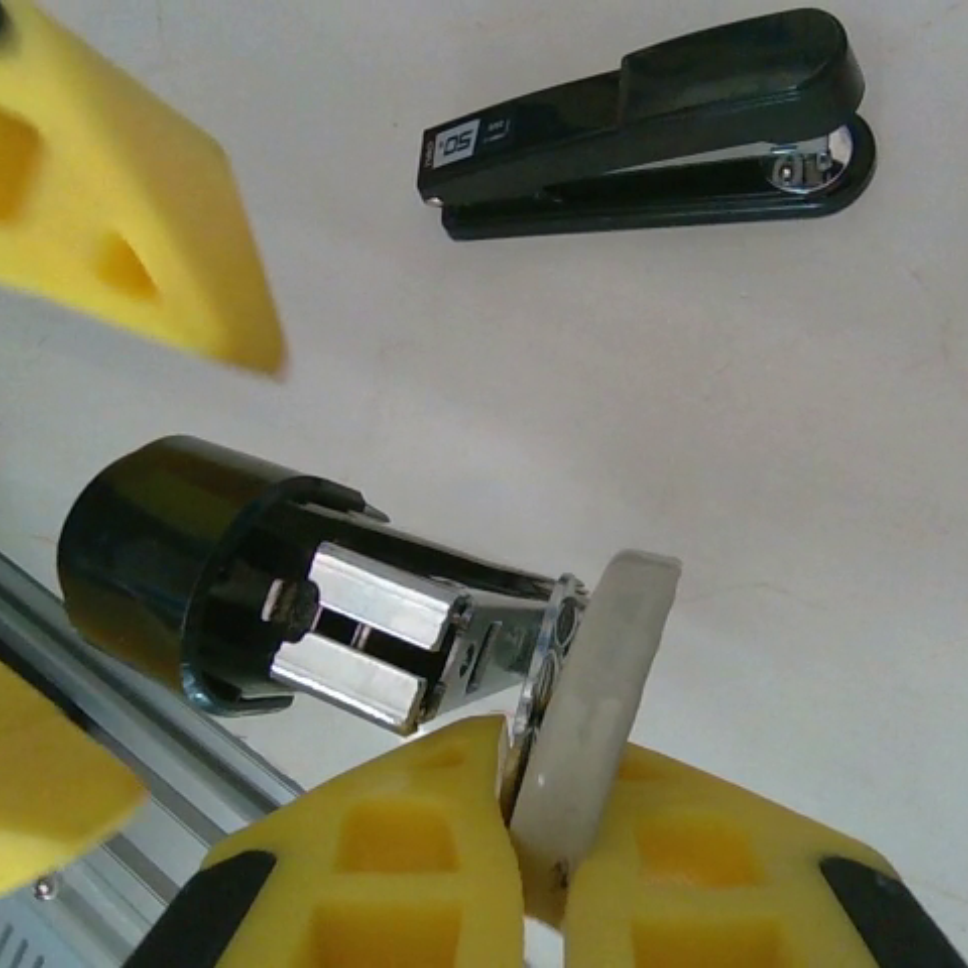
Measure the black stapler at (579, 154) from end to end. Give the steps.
Actual span: about 14.4 cm
Edges: (418, 185), (858, 103)
Span in the image = sqrt((858 - 418)^2 + (185 - 103)^2) = 448 px
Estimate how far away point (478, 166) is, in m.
0.264
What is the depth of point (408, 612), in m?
0.081
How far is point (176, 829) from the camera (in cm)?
31.4
